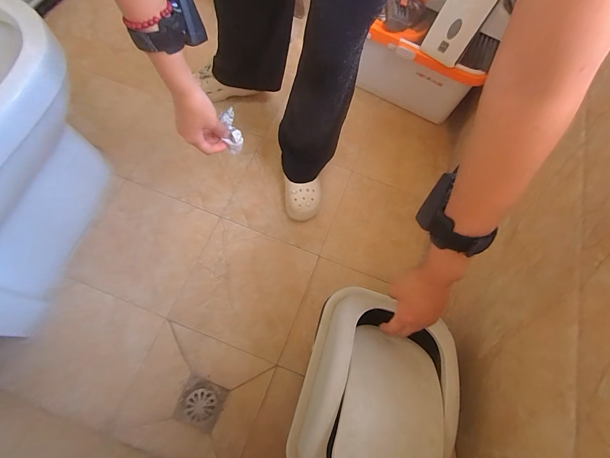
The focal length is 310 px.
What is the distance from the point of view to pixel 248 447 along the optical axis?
2.298ft

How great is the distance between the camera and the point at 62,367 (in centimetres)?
70.8

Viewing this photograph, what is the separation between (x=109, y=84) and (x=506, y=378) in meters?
1.28

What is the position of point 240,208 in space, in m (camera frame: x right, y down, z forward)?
(-0.186, -0.059, 0.910)

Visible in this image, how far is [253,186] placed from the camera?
0.94m

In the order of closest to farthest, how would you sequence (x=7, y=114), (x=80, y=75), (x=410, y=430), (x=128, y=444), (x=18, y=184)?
(x=410, y=430) < (x=7, y=114) < (x=18, y=184) < (x=128, y=444) < (x=80, y=75)

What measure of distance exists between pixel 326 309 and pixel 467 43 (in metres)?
0.79

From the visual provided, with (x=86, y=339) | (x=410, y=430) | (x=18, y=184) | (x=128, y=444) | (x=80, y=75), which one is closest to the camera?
(x=410, y=430)

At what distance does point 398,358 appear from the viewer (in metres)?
0.46

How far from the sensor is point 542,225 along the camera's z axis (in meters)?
0.47

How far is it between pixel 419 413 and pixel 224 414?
504 millimetres

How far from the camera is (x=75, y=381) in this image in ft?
2.30

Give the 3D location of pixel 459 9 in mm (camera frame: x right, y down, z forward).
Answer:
(382, -541, 778)

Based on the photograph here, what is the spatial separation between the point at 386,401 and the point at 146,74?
1201 mm

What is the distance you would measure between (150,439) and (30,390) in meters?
0.28

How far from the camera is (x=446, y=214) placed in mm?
317

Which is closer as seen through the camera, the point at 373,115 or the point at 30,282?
the point at 30,282

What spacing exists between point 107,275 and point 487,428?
860 mm

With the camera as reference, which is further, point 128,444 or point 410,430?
point 128,444

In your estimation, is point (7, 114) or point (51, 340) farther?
point (51, 340)

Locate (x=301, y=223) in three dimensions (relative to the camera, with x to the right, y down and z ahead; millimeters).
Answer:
(-11, -16, 916)

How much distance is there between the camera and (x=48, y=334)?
0.74 m

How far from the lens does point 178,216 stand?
899 mm
